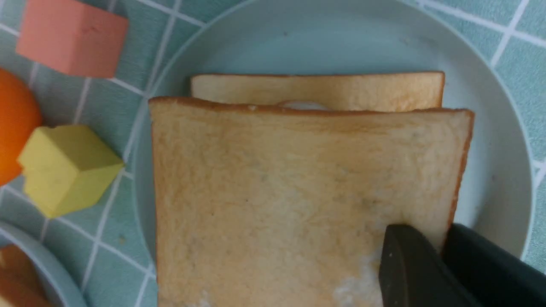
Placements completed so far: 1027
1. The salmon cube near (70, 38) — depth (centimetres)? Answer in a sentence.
The distance from the camera to the salmon cube near (70, 38) is 20.7 cm.
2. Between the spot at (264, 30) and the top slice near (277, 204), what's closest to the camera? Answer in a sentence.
Weighing the spot at (264, 30) against the top slice near (277, 204) for camera distance, the nearer is the top slice near (277, 204).
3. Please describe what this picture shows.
A dark gripper is at a slice of bread lying over another slice on a pale round plate, with colourful objects to the left on a tiled-pattern surface.
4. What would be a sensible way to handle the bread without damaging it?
Grip it lightly by its edges so that the soft slice is neither crushed nor torn.
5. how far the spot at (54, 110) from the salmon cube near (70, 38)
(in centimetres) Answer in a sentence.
The 3D distance between the spot at (54, 110) and the salmon cube near (70, 38) comes to 7.1 cm.
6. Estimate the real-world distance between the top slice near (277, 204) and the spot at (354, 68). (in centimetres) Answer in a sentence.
Between the top slice near (277, 204) and the spot at (354, 68), the distance is 10.7 cm.
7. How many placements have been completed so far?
1027 placements
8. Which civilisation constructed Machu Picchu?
Machu Picchu was constructed by the Inca civilisation.
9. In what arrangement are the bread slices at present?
Stacked, with the upper slice offset
